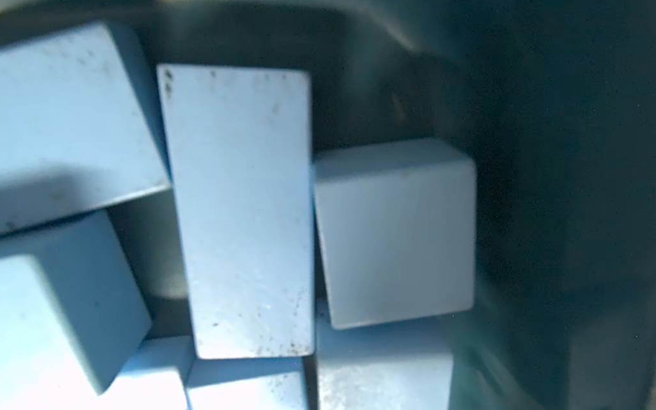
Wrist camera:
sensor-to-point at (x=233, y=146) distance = 92 millimeters
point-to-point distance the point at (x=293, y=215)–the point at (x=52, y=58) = 49 millimeters
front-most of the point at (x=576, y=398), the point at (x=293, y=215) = the point at (x=576, y=398)
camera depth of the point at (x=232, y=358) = 111 millimeters
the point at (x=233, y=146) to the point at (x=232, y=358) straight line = 52 millimeters
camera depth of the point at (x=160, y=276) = 114 millimeters
